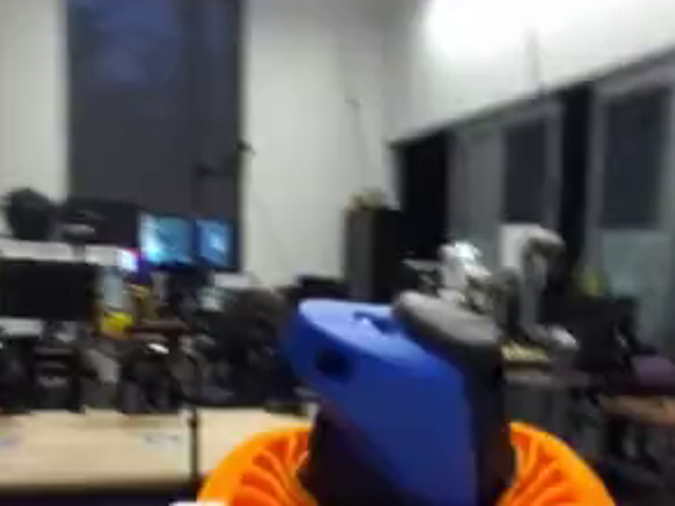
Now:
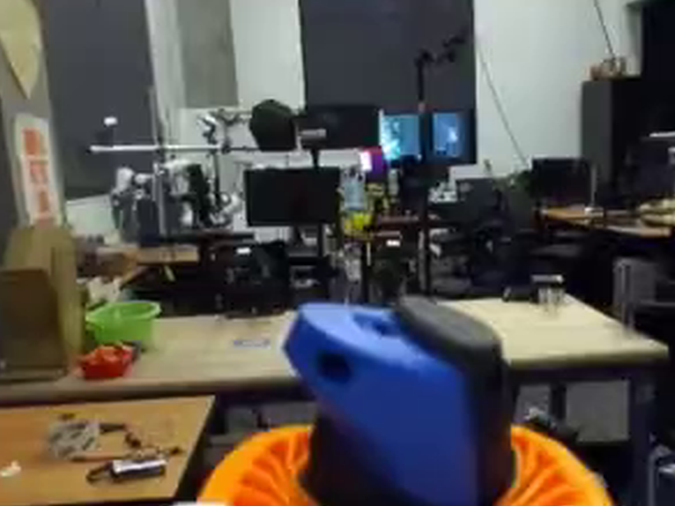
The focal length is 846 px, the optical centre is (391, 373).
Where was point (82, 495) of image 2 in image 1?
out of view
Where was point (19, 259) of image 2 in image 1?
out of view
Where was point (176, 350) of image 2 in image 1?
out of view
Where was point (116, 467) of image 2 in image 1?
out of view
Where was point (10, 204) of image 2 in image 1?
out of view
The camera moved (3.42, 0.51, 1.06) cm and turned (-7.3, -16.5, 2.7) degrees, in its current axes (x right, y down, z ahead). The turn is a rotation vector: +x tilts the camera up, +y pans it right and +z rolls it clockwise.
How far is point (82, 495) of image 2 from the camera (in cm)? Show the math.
In image 1: out of view, so can't triangulate
Depth ≈ 144.2 cm
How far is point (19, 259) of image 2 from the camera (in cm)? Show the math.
In image 1: out of view, so can't triangulate
Depth ≈ 232.8 cm
